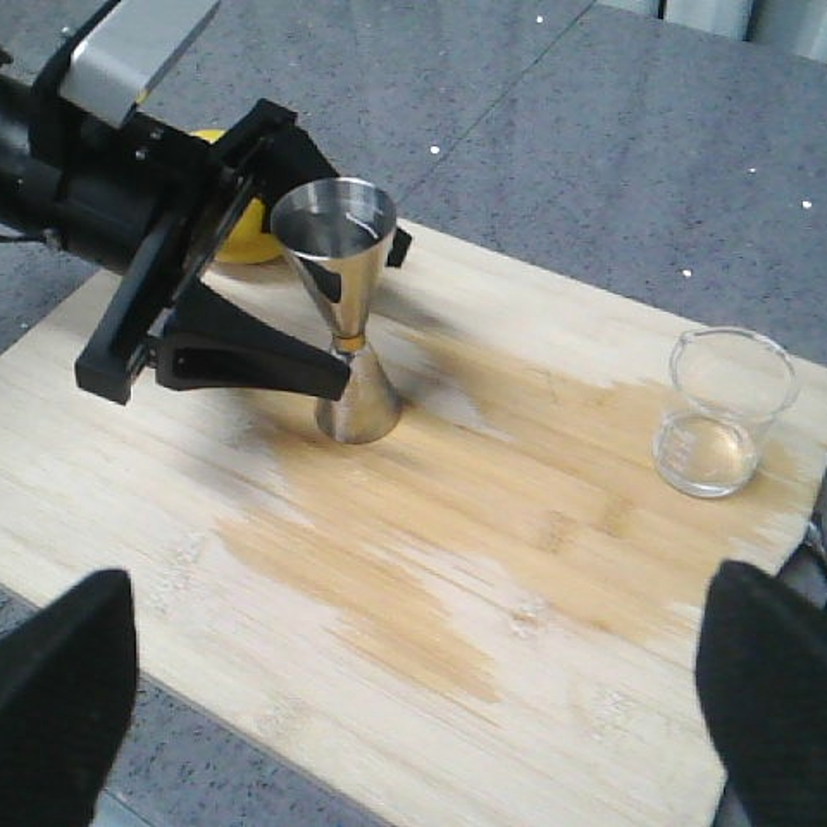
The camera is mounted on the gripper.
From the TCP, which is closer: the jigger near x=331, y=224 or the lemon?
the jigger
